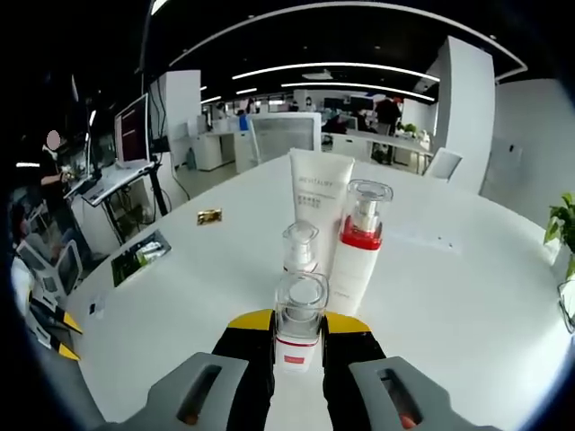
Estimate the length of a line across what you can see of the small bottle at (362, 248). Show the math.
Actual span ≈ 3.7 cm
Edge pixels: (337, 243), (379, 252)
Span in the image = √((379 - 337)² + (252 - 243)²) = 43 px
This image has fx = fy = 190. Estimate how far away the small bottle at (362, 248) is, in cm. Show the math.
Distance from the camera = focal length · actual span / span in the image = 190 · 3.7 / 43 = 16.3 cm
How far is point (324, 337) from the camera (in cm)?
8.1
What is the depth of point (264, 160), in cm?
115.9
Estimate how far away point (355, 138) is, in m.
1.933
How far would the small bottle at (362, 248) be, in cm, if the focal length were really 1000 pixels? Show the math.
Distance from the camera = focal length · actual span / span in the image = 1000 · 3.7 / 43 = 86.0 cm
